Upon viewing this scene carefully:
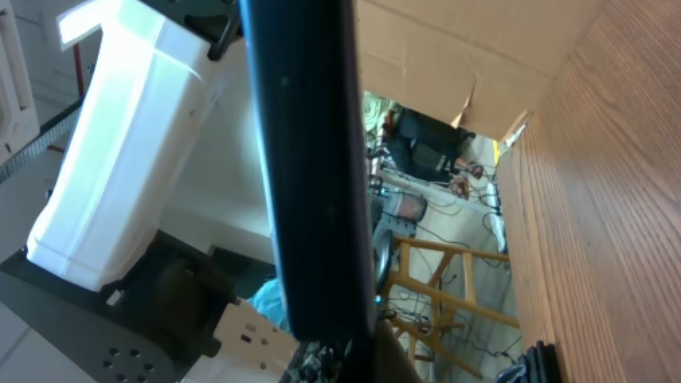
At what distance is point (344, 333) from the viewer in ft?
0.22

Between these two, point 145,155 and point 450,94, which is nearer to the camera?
point 145,155

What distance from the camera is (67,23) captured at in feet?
7.15

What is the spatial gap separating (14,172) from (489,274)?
2743 millimetres

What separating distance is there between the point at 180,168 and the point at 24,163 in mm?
2867

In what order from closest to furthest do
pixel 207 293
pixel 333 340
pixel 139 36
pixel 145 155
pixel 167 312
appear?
pixel 333 340
pixel 139 36
pixel 145 155
pixel 167 312
pixel 207 293

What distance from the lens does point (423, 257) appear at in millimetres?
2958

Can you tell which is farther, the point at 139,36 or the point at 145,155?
the point at 145,155

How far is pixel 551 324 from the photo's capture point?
1.614ft

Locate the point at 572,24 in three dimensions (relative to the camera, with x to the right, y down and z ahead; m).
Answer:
(0.353, -0.253, 0.635)

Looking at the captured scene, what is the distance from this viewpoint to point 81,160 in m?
0.25

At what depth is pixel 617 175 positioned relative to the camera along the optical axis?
46.2 centimetres

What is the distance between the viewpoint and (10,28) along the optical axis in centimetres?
182.3

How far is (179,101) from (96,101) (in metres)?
0.05

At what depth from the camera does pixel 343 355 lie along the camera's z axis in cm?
7.0

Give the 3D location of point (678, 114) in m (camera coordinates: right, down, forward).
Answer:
(0.328, -0.074, 0.400)

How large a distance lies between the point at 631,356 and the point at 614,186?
0.18 m

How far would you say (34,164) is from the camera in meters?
2.95

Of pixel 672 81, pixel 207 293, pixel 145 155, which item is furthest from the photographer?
pixel 672 81

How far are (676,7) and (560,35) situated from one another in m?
0.20

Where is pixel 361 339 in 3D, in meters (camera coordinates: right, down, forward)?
(0.003, 0.023, 0.069)

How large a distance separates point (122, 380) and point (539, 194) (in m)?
0.55

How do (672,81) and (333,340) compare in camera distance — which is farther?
(672,81)
